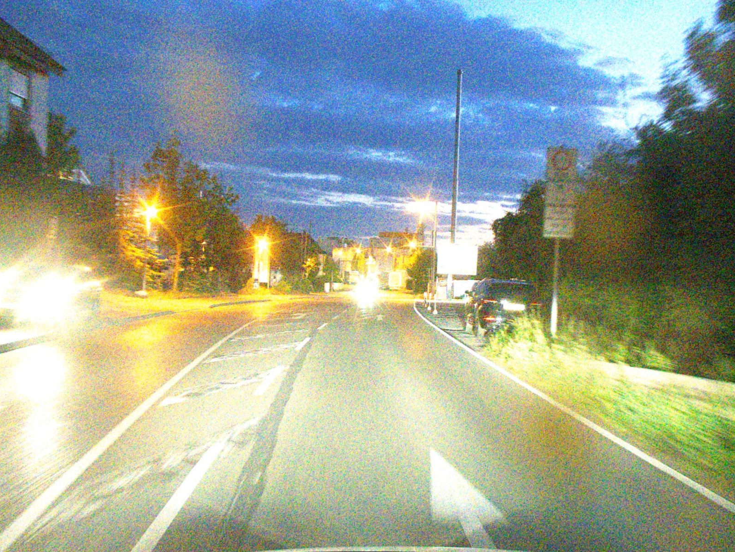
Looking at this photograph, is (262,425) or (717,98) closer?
(262,425)

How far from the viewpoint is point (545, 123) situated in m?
14.2

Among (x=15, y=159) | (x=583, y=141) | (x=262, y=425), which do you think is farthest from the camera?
(x=15, y=159)

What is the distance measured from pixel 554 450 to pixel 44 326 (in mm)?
14310

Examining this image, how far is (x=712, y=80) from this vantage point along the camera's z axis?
11826 millimetres

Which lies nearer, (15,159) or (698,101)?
(698,101)

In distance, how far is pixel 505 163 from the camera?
14444 millimetres

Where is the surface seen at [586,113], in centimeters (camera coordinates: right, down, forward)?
(417, -295, 1414)

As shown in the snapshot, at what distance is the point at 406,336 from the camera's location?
20378 millimetres

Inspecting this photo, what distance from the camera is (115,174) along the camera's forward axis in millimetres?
37087

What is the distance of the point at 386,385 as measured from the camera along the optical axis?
10.6 metres

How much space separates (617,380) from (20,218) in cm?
1854

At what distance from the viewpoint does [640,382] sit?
8674 mm

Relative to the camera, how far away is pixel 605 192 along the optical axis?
674 inches

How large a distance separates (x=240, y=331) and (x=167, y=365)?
8.11 m

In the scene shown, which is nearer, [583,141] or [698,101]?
[698,101]

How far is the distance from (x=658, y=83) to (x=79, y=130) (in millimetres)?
32844

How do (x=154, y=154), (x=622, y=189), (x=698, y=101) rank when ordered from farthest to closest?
(x=154, y=154) → (x=622, y=189) → (x=698, y=101)

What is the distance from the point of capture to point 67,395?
901cm

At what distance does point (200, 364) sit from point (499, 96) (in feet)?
24.0

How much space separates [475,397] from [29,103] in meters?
22.6

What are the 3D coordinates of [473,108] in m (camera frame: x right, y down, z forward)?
(2.03, -3.07, 14.27)

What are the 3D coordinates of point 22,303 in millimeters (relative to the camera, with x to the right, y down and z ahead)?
(-8064, 605, 17261)
